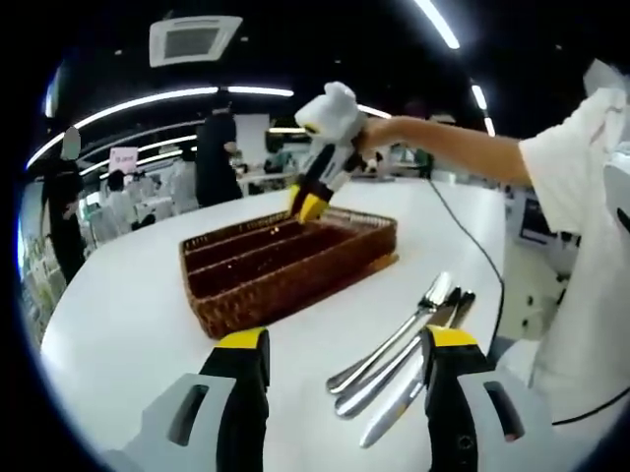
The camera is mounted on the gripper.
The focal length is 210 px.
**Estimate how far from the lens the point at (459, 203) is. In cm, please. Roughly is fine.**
Approximately 78cm

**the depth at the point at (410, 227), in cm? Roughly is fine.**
Approximately 49cm

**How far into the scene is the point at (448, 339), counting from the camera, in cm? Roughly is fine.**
Approximately 8cm

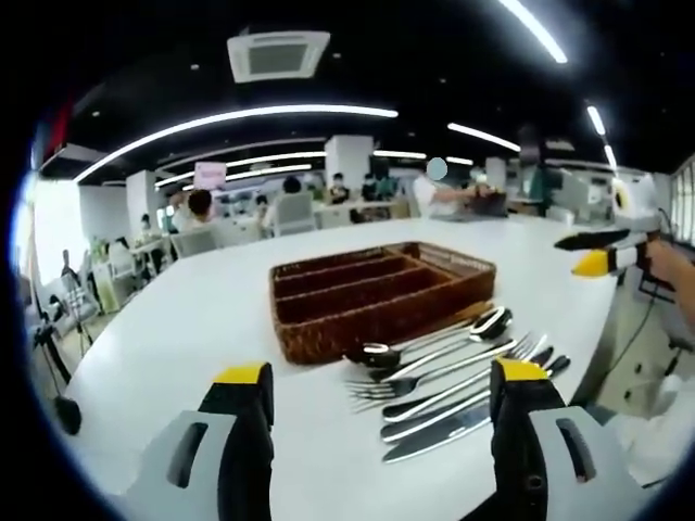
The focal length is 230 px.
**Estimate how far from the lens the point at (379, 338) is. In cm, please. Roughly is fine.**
Approximately 27cm

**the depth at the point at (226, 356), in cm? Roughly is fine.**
Approximately 24cm

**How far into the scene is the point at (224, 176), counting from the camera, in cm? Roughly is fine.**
Approximately 239cm

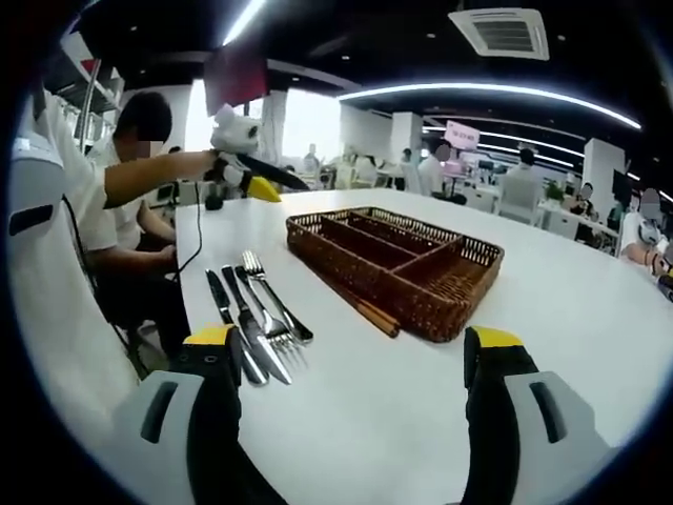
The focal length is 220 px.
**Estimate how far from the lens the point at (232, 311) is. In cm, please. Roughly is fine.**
Approximately 23cm

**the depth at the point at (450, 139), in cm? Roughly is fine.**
Approximately 256cm

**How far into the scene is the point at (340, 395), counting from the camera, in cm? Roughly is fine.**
Approximately 14cm

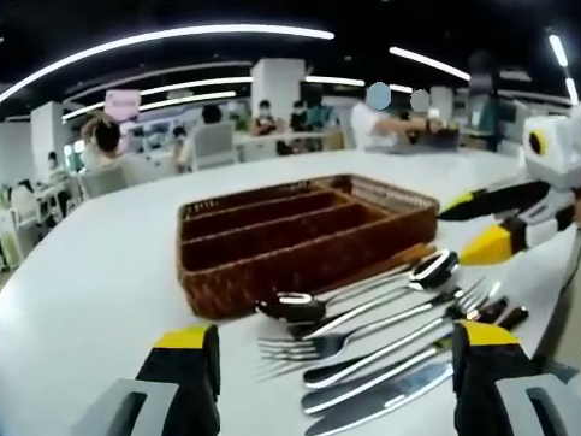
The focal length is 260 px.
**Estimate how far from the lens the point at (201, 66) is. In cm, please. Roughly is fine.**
Approximately 372cm

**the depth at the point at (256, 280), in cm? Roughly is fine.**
Approximately 23cm

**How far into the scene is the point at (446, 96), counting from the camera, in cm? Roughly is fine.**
Approximately 357cm

